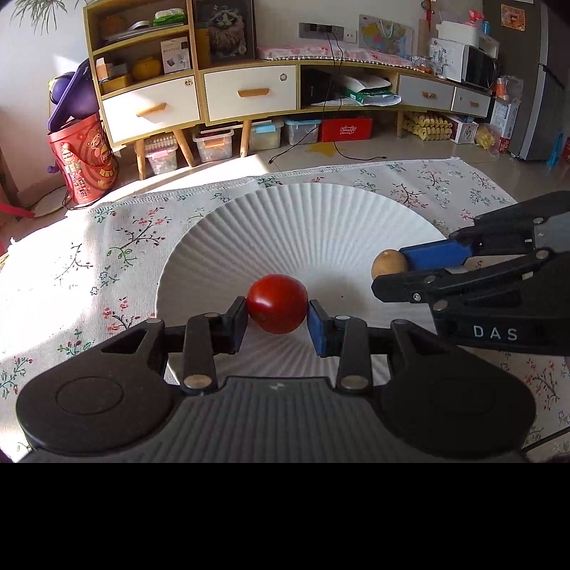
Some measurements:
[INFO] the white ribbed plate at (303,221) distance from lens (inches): 9
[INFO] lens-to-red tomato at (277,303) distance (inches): 5
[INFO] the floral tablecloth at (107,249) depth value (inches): 9
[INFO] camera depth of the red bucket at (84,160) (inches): 32
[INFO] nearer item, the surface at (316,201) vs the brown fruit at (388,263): brown fruit at (388,263)
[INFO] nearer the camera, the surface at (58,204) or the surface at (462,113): surface at (58,204)
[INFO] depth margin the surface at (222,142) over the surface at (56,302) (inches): 34
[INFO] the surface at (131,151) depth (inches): 41
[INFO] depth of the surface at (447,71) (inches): 43
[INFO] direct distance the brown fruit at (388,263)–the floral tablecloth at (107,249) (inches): 10
